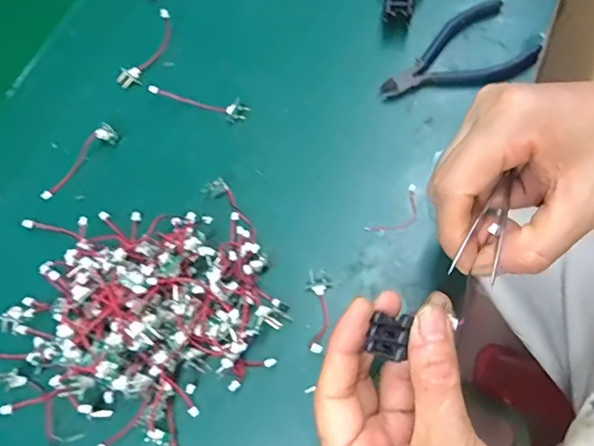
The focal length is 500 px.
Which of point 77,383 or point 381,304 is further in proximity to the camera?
point 77,383

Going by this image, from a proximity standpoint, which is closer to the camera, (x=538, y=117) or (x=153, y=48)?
(x=538, y=117)

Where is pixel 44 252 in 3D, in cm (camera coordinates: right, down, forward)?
(-15.4, 1.7, 35.0)

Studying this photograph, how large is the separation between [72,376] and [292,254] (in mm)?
133

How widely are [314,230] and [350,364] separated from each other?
0.11 metres

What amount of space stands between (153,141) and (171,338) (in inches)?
5.55

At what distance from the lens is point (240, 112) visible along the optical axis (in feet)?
1.18

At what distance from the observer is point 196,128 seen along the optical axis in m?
0.36

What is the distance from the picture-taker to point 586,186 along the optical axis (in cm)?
19.4

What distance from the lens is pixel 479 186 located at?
0.20 metres

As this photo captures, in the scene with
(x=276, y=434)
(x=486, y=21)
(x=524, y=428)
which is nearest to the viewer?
(x=276, y=434)

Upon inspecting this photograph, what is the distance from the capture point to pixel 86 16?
42.0 cm

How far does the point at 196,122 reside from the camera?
367 mm

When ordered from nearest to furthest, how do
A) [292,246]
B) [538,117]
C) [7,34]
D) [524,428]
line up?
1. [538,117]
2. [292,246]
3. [524,428]
4. [7,34]

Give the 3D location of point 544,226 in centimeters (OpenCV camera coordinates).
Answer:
(10.8, 0.2, 20.3)

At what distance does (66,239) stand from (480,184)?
26.7cm

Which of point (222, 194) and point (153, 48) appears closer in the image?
point (222, 194)

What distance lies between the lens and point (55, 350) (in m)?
0.32

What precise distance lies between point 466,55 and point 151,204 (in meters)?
0.24

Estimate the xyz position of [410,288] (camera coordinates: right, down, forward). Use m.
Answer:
(0.072, 0.041, 0.308)

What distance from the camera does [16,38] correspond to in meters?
1.24

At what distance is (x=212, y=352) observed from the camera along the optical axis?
0.31 metres

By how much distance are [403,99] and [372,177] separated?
0.06m
